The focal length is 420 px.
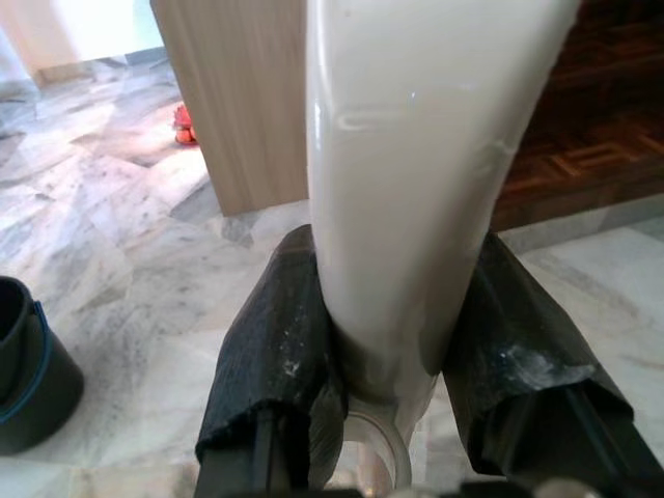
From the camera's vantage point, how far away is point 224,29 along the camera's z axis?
3.315ft

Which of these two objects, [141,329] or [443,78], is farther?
[141,329]

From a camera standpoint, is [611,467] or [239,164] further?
[239,164]

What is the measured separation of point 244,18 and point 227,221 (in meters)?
0.599

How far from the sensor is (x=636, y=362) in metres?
0.856

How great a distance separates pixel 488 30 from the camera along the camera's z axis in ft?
0.198

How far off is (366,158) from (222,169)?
49.36 inches

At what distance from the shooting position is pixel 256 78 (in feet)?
3.615

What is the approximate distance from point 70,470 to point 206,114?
87.2 cm

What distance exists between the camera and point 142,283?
119.2 centimetres

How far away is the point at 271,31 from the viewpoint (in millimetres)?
1033

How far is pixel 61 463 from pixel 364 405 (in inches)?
40.80

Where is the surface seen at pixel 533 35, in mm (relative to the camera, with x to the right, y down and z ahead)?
(29, -30, 60)

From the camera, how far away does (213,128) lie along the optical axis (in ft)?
3.841

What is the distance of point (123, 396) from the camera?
3.056 ft

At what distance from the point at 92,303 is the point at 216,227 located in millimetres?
404

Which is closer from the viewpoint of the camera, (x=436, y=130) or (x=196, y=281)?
(x=436, y=130)

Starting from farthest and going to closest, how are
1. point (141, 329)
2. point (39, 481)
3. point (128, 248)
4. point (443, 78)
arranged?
point (128, 248), point (141, 329), point (39, 481), point (443, 78)

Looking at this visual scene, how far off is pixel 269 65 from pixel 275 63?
0.017 meters

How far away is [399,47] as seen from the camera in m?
0.064

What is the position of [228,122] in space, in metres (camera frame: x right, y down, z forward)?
(-0.284, -0.333, 1.171)

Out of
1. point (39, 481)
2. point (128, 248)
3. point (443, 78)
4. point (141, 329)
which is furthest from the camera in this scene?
point (128, 248)

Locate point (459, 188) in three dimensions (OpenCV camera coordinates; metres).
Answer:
(0.022, -0.009, 0.072)
